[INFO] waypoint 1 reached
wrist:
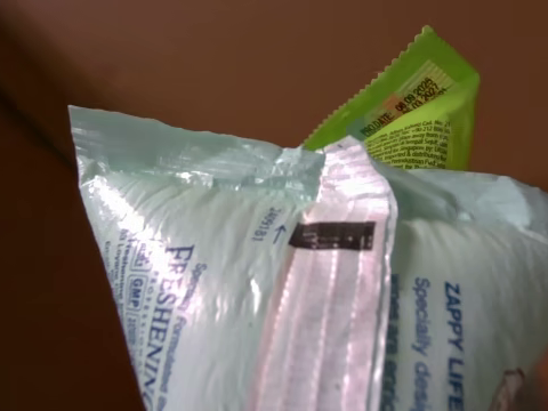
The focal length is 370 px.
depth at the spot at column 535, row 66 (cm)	37.5
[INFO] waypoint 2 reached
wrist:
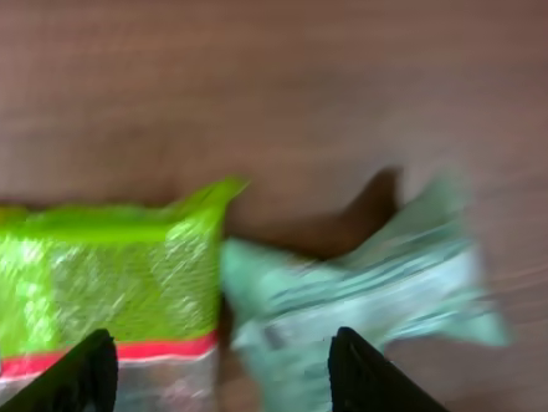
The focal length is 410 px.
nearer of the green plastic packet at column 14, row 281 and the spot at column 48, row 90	green plastic packet at column 14, row 281
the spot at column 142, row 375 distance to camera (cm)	14.5
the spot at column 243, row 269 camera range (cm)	15.4
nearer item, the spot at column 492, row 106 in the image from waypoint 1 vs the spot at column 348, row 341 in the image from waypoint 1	spot at column 348, row 341 in the image from waypoint 1
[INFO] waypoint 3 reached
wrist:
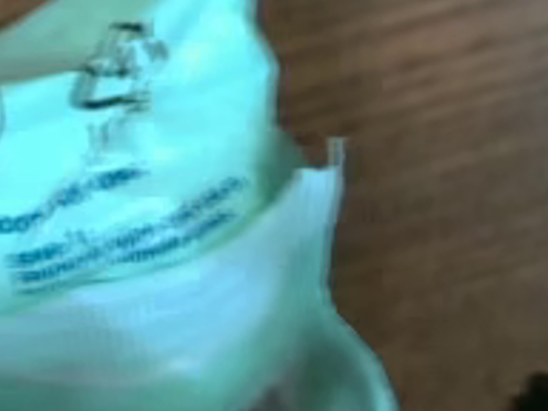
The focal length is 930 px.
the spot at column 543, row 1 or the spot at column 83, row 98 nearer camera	spot at column 83, row 98
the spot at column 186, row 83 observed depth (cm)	8.3
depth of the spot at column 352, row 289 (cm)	12.9
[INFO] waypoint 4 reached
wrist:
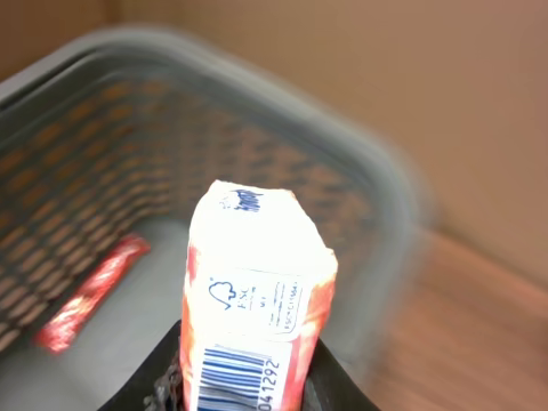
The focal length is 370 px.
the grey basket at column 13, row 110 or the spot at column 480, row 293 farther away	spot at column 480, row 293
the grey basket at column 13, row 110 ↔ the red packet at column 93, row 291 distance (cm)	23.7
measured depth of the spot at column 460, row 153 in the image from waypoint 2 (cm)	21.1
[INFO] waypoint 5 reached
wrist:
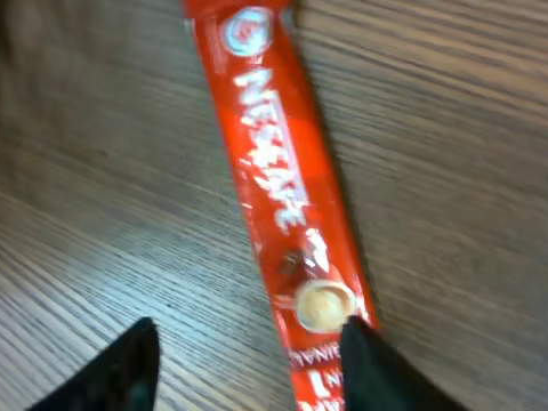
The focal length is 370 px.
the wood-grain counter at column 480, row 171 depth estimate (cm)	10.7
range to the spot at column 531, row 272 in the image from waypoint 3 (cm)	13.3
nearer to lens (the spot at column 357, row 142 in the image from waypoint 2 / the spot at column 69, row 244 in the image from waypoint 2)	spot at column 69, row 244 in the image from waypoint 2
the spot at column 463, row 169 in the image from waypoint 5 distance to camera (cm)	10.8
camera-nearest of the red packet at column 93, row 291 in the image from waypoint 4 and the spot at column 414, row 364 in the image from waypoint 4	red packet at column 93, row 291 in the image from waypoint 4
